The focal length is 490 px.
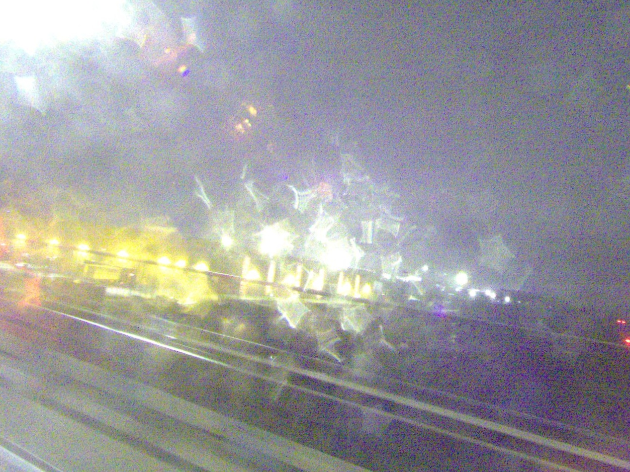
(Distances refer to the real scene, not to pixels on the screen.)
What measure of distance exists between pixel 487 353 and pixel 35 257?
8598mm

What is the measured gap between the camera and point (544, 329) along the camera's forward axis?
4.63 meters

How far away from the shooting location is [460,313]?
5141mm

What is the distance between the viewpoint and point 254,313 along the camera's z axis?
693 cm

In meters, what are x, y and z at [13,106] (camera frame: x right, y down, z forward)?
(-6.56, -2.72, 11.58)

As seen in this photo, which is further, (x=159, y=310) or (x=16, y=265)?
(x=16, y=265)

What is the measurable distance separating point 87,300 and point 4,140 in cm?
495

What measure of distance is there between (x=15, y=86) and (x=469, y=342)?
36.8 feet

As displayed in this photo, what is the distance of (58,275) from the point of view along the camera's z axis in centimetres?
947

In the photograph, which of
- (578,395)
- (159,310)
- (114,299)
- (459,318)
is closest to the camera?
(459,318)

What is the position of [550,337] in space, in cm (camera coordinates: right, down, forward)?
(232, 96, 461)

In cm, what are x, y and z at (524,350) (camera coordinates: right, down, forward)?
(217, 114, 486)

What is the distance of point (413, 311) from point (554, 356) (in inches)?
61.9

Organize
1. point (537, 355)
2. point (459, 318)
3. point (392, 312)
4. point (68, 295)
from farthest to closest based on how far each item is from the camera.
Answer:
point (68, 295) → point (392, 312) → point (459, 318) → point (537, 355)

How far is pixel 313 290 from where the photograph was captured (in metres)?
6.24

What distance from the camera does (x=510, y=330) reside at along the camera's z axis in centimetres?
488

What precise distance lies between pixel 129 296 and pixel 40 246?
267cm

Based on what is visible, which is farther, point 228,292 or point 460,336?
point 228,292

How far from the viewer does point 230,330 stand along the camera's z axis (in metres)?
7.05

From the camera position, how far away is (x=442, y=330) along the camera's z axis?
17.3 ft

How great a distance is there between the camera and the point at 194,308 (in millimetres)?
7539

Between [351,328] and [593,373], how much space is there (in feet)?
8.96

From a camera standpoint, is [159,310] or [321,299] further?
[159,310]
